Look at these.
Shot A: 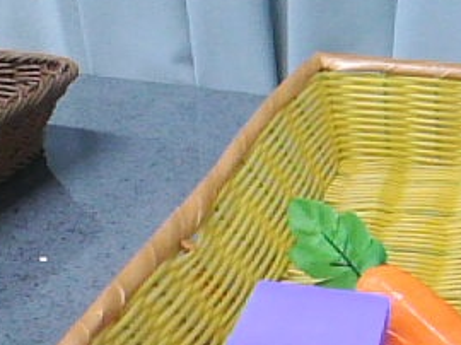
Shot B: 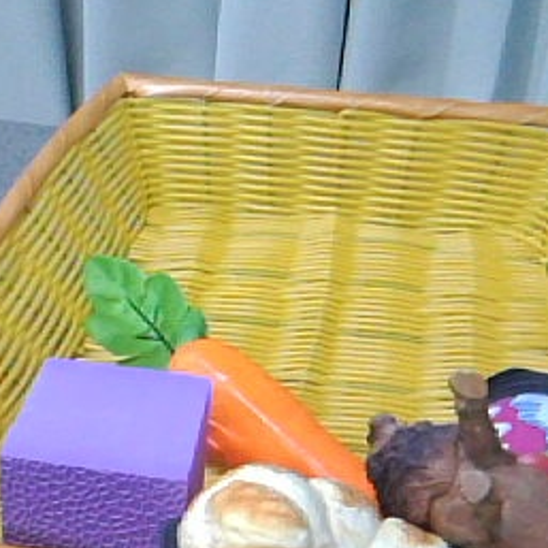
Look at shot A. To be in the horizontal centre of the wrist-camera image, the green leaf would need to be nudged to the left.
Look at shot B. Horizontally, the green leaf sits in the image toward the left.
